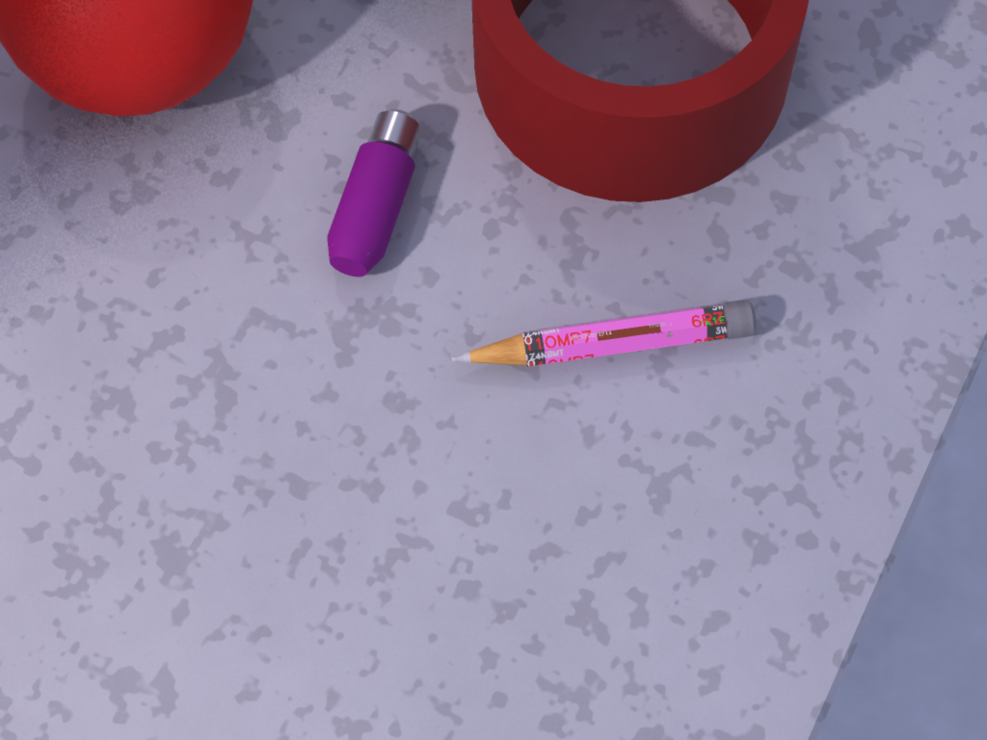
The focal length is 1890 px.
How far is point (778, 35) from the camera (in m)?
0.523
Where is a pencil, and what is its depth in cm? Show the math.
Position in the image: (620, 335)
Edge pixels: (452, 360), (754, 316)
Size in pixels = √((754 - 452)² + (360 - 316)²) = 305 px
Real size ≈ 8.6 cm
Distance from the camera = focal length × real size / size in pixels = 1890 × 8.6 / 305 = 53.3 cm
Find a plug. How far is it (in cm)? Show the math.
Position in the image: (374, 194)
Edge pixels: (345, 274), (404, 111)
Size in pixels = √((404 - 345)² + (274 - 111)²) = 173 px
Real size ≈ 5.2 cm
Distance from the camera = focal length × real size / size in pixels = 1890 × 5.2 / 173 = 56.8 cm
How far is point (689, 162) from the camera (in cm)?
54.1
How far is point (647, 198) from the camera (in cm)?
55.6
